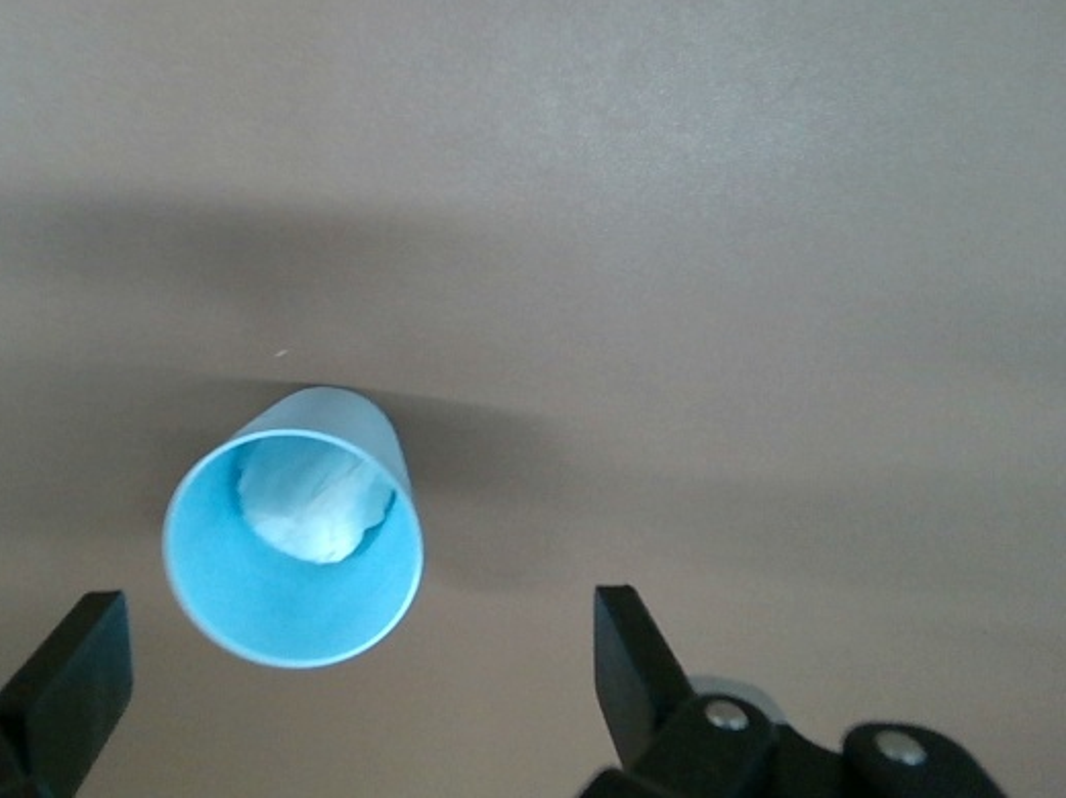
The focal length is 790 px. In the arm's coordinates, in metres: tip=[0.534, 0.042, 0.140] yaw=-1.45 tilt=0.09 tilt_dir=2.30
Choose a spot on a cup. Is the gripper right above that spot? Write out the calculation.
Cup: pixel (277, 608)
Where the gripper would land: (411, 402)
Gap right in the picture ~ -0.041 m
Gap up in the picture ~ -0.054 m
Picture right, in the arm's axes = (cos(yaw), sin(yaw)) = (cos(-1.45), sin(-1.45)) = (0.121, -0.993)
Picture up, in the arm's axes = (-sin(yaw), cos(yaw)) = (0.993, 0.121)
Move = gap right * picture right + gap up * picture up = -0.041 * (0.121, -0.993) + (-0.054) * (0.993, 0.121) = (-0.059, 0.034) m
New position = tip + move = (0.534, 0.042) + (-0.059, 0.034) = (0.475, 0.076) m
Distance to move = sqrt((-0.059)**2 + 0.034**2) = 0.068 m
Lined up (within 0.02 m)? 0.068 >= 0.02, so no
